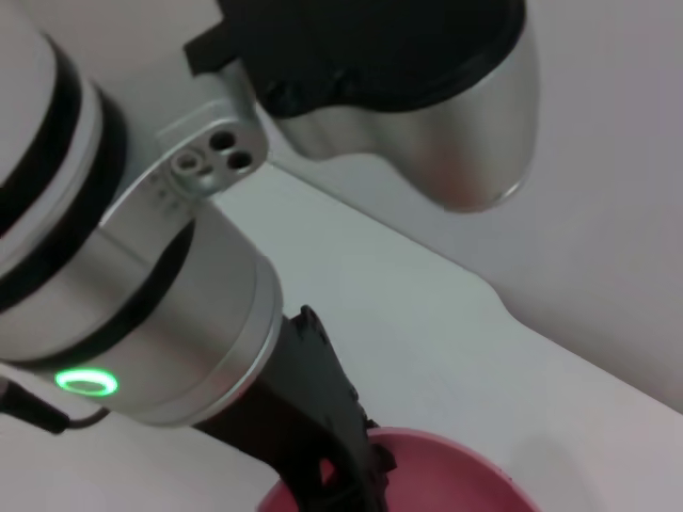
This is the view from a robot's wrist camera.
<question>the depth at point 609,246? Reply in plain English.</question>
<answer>Roughly 44.2 cm from the viewpoint.</answer>
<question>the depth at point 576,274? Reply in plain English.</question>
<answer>Roughly 47.2 cm from the viewpoint.</answer>
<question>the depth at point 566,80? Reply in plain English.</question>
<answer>Roughly 40.9 cm from the viewpoint.</answer>
